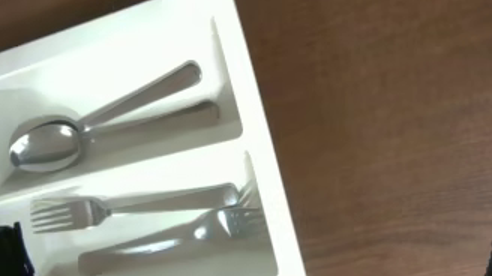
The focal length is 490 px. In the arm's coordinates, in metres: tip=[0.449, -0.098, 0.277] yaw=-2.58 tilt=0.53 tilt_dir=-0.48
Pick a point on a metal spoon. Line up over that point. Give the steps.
Metal spoon: pixel (45, 149)
Where the gripper would land: (361, 128)
Gap right in the picture ≈ -0.268 m
Gap up in the picture ≈ -0.025 m
Picture right, in the arm's axes = (cos(yaw), sin(yaw)) = (cos(-2.58), sin(-2.58)) = (-0.846, -0.533)
Picture up, in the arm's axes = (-sin(yaw), cos(yaw)) = (0.533, -0.846)
Move = gap right × picture right + gap up × picture up = -0.268 × (-0.846, -0.533) + (-0.025) × (0.533, -0.846) = (0.213, 0.164) m
Goal = tip + move = (0.449, -0.098) + (0.213, 0.164) = (0.662, 0.066) m
Distance to move = √(0.213² + 0.164²) = 0.269 m
Lined up to begin with (within 0.02 m)? 0.269 ≥ 0.02, so no
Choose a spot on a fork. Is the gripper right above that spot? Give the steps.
Fork: pixel (72, 212)
Where the gripper would land: (361, 128)
Gap right in the picture ≈ -0.251 m
Gap up in the picture ≈ -0.082 m
Picture right, in the arm's axes = (cos(yaw), sin(yaw)) = (cos(-2.58), sin(-2.58)) = (-0.846, -0.533)
Picture up, in the arm's axes = (-sin(yaw), cos(yaw)) = (0.533, -0.846)
Move = gap right × picture right + gap up × picture up = -0.251 × (-0.846, -0.533) + (-0.082) × (0.533, -0.846) = (0.169, 0.203) m
Goal = tip + move = (0.449, -0.098) + (0.169, 0.203) = (0.618, 0.105) m
Distance to move = √(0.169² + 0.203²) = 0.264 m
Lined up (within 0.02 m)? 0.264 ≥ 0.02, so no
